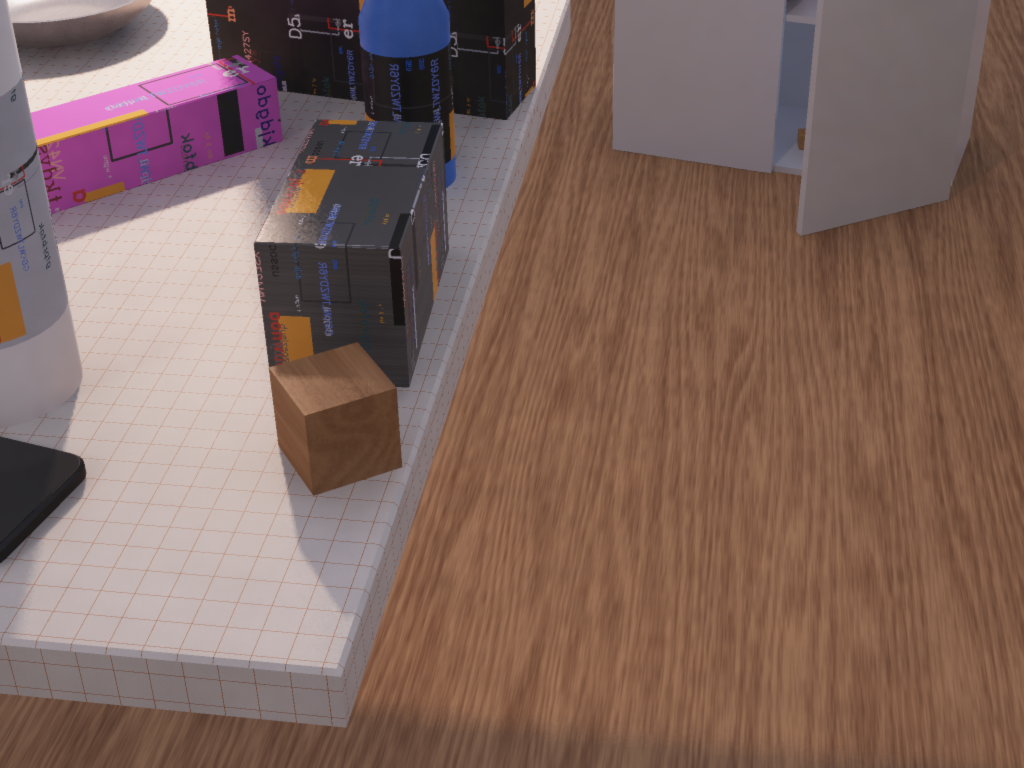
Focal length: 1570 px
In this image, the depth of the cube @ <336, 417> is roughly 25.4 inches.
In this image, the depth of the box @ <356, 244> is roughly 27.0 inches.
In this image, the depth of the spot at <991, 34> is roughly 120.9 inches.
In this image, the depth of the spot at <280, 245> is roughly 27.2 inches.
In this image, the depth of the spot at <967, 656> is roughly 64.4 inches.
In this image, the depth of the spot at <787, 765> is roughly 59.6 inches.
Looking at the spot at <154, 98> and the spot at <330, 197>, the one further back is the spot at <154, 98>.
The distance from the camera to the spot at <147, 16> is 44.7 inches.
